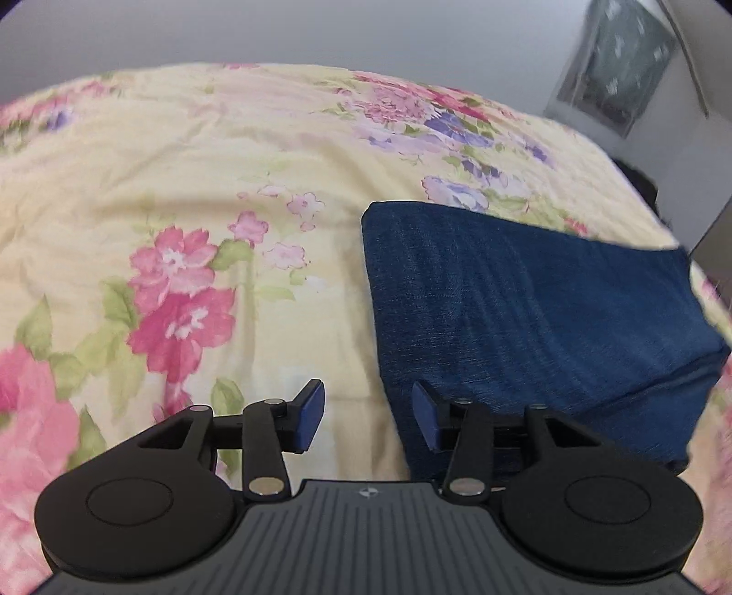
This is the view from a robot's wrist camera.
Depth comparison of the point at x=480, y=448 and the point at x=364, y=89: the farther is the point at x=364, y=89.
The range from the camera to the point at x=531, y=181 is 37.4 centimeters.
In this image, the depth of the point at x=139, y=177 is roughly 24.4 centimeters.
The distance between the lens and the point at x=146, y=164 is 25.8 centimeters.
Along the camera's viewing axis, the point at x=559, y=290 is 25.5 centimeters out.
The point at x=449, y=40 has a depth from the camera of 120.1 centimeters.
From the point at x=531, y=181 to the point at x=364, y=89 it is 30.6 centimeters.
